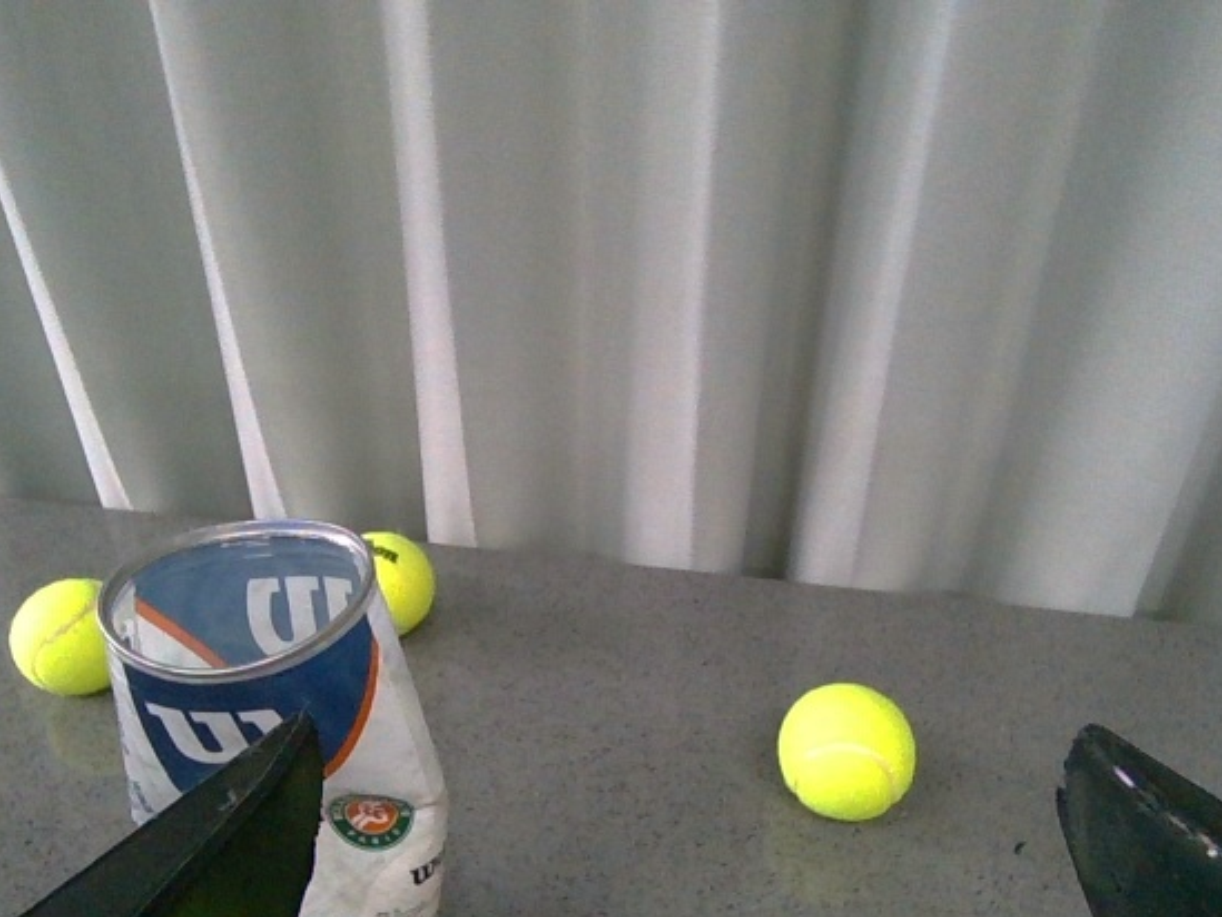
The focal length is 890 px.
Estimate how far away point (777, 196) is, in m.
0.52
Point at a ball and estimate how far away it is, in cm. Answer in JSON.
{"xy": [842, 744], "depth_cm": 42.7}
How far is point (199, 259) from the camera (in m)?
0.60
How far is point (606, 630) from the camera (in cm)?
59.8
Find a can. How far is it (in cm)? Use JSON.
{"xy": [279, 590], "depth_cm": 24.7}
